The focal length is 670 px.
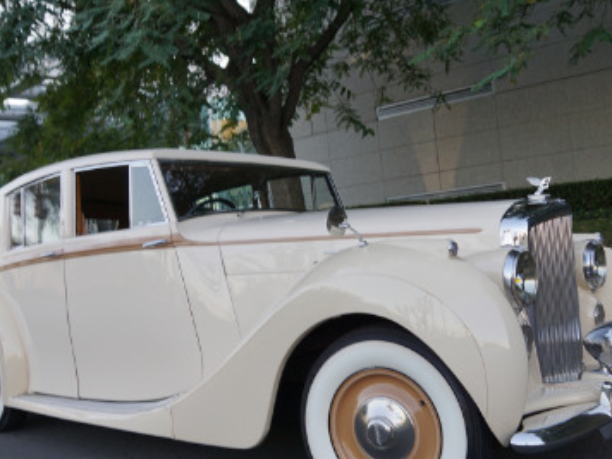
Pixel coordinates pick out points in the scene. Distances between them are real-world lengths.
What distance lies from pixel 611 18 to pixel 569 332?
34.2ft

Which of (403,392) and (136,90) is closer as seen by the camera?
(403,392)

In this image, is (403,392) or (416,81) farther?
(416,81)

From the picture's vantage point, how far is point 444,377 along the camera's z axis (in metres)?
2.49

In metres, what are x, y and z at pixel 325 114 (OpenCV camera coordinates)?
(0.46, -2.63, 15.53)

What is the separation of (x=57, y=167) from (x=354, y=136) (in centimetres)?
1143

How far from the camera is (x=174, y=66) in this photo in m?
8.64

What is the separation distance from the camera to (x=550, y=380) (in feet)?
9.37

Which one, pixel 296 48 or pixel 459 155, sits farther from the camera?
pixel 459 155

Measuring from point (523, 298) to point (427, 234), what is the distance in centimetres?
54

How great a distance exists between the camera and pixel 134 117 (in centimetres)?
883

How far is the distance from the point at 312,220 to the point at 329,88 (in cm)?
793

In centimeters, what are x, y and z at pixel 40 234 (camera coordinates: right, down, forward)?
(-165, 4, 424)

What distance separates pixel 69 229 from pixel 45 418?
191 centimetres

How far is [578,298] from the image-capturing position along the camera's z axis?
123 inches

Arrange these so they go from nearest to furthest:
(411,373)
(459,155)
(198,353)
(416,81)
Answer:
(411,373) < (198,353) < (416,81) < (459,155)

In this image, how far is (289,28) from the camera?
9.27 meters

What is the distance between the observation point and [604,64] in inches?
467

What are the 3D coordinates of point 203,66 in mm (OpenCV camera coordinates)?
(-1286, -2057, 8676)

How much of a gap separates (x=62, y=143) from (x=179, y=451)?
23.1ft

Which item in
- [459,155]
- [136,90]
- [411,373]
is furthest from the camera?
[459,155]

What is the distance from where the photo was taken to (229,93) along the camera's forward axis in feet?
29.9

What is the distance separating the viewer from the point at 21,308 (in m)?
4.31
